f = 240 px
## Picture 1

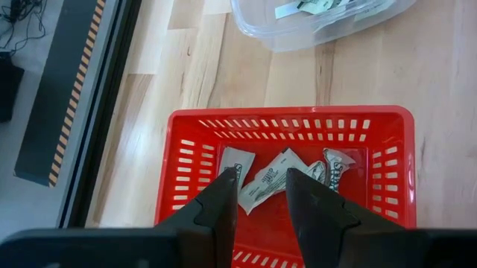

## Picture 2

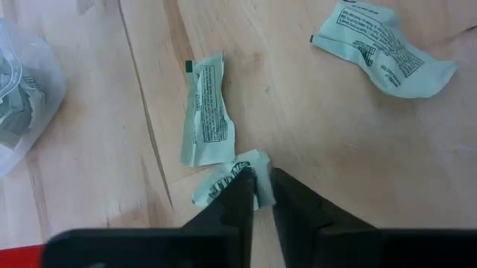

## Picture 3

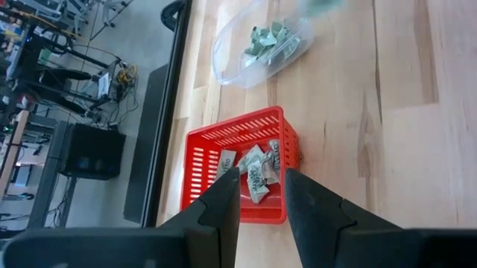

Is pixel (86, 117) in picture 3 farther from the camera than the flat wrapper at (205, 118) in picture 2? yes
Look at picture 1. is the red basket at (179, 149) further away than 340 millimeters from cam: no
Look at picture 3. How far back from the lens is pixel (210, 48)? approximately 442 millimeters
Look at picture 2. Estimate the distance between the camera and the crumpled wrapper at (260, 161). approximately 117 millimeters
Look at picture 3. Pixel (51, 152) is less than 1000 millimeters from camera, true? no
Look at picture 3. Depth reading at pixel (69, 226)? approximately 2816 millimeters
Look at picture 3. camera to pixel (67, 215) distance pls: approximately 2319 millimeters
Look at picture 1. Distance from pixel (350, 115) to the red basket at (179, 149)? approximately 118 millimeters
